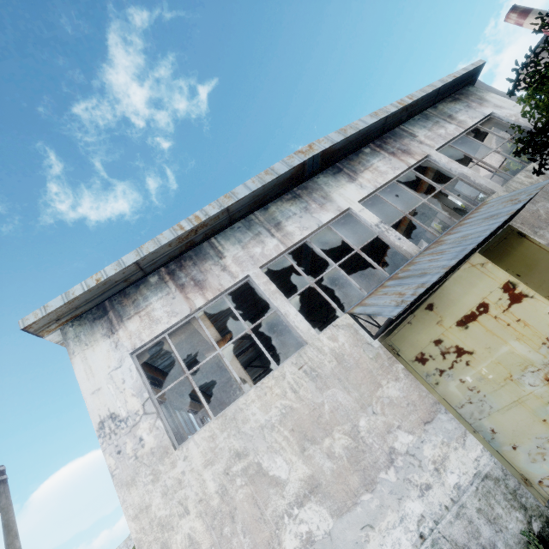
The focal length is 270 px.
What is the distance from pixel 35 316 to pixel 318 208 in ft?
27.9

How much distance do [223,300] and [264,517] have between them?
809cm

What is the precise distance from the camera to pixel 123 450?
594 centimetres

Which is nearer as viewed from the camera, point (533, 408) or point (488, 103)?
point (533, 408)

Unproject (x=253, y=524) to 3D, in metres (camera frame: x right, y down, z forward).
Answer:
(-0.40, 4.73, 5.19)

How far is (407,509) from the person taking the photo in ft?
17.0

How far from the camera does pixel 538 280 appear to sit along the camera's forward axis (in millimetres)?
7336

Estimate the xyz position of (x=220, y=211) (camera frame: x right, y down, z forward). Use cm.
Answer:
(-167, -194, 844)

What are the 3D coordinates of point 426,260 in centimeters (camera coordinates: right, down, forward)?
(393, -37, 709)

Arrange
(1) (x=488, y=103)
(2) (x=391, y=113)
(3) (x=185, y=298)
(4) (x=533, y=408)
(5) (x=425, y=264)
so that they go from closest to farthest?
(4) (x=533, y=408) → (5) (x=425, y=264) → (3) (x=185, y=298) → (2) (x=391, y=113) → (1) (x=488, y=103)

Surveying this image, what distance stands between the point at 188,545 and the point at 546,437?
684cm

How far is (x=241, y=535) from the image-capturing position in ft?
16.8

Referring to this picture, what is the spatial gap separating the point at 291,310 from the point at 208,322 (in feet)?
10.2

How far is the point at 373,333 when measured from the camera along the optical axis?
6.92m

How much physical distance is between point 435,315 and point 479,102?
11.4 meters

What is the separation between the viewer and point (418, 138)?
35.2 feet

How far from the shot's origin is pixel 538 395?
495 cm

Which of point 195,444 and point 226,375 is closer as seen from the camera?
point 195,444

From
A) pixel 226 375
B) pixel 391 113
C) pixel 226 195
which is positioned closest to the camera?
pixel 226 195

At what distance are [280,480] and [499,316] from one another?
17.5 ft

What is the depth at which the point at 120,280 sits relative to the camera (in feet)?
25.5

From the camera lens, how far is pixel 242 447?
5.84 meters

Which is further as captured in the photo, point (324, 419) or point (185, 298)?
point (185, 298)
